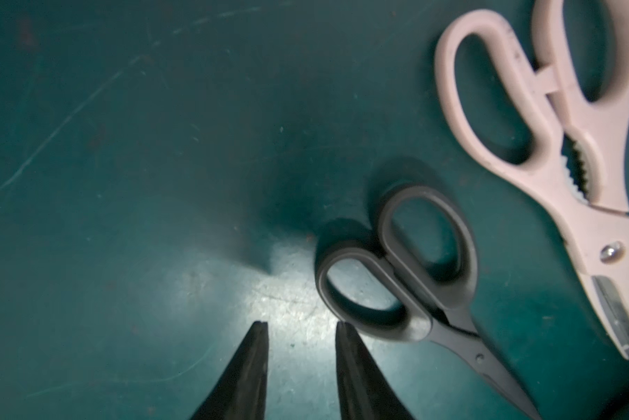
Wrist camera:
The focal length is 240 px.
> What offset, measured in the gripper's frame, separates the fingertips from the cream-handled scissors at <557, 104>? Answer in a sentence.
In gripper coordinates, the offset from the fingertips to the cream-handled scissors at <557, 104> is 10.4 centimetres right, 7.9 centimetres up and 4.1 centimetres forward.
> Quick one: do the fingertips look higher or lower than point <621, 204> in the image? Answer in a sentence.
In the image, the fingertips appear lower than point <621, 204>.
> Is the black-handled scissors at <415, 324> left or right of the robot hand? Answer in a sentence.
To grasp the black-handled scissors at <415, 324>, the jaws have to slide right.
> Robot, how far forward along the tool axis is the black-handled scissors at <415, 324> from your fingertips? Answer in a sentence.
The black-handled scissors at <415, 324> lie ahead of the gripper tips, along the gripper axis, by 1.5 centimetres.
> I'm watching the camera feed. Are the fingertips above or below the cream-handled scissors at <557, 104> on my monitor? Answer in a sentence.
The fingertips appear below the cream-handled scissors at <557, 104> in the picture.
